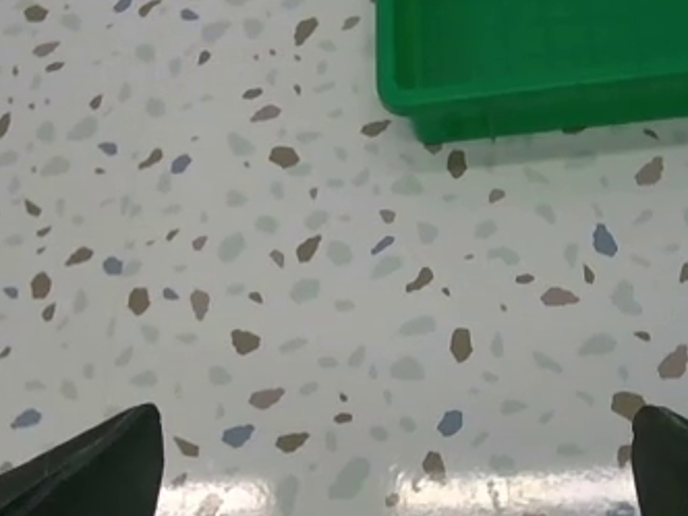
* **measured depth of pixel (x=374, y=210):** 50.7cm
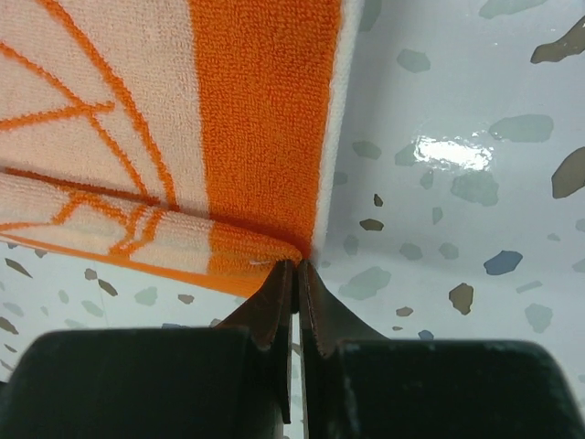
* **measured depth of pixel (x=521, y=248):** 15.3cm
